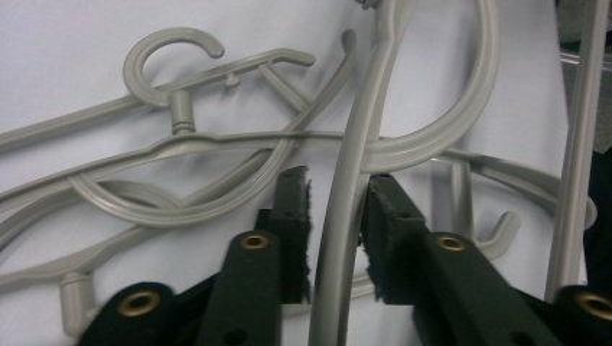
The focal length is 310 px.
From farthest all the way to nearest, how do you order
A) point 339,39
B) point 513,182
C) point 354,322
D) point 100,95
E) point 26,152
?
point 339,39 → point 100,95 → point 26,152 → point 513,182 → point 354,322

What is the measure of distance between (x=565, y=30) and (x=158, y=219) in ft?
5.395

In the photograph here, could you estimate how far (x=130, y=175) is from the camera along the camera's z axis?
7.86 inches

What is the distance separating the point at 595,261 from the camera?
25.3 cm

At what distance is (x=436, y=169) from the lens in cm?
20.4

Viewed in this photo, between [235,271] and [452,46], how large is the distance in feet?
0.878

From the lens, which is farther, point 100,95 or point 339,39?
point 339,39

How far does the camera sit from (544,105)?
0.750 feet

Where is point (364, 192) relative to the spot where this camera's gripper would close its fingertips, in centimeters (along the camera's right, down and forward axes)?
(0.8, -0.2, -1.7)

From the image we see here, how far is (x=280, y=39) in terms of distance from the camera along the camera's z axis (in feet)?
0.857

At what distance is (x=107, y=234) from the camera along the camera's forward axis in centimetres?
18.2

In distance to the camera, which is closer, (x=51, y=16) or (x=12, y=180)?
(x=12, y=180)

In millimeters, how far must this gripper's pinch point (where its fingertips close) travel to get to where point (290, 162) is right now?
96

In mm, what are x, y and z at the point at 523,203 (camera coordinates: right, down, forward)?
(134, 19, 192)

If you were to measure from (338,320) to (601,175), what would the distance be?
0.324 meters

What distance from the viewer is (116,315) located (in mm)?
55

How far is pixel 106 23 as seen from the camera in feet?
0.885

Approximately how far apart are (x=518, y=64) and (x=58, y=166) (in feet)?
1.129

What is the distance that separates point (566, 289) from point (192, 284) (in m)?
0.160

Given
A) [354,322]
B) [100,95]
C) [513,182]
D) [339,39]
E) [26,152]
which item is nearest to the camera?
[354,322]

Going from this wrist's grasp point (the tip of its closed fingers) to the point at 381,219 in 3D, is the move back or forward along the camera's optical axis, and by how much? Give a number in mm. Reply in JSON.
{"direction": "back", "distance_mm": 31}

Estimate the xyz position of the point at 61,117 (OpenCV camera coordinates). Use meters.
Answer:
(-0.167, -0.038, 0.212)

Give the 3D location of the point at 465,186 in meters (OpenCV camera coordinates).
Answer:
(0.091, 0.008, 0.178)

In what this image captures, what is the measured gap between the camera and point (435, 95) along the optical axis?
9.16 inches

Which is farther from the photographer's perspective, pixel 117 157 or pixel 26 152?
pixel 26 152

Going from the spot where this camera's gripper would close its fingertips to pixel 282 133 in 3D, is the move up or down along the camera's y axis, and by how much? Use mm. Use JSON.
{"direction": "up", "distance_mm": 31}

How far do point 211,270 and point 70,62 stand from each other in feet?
0.689
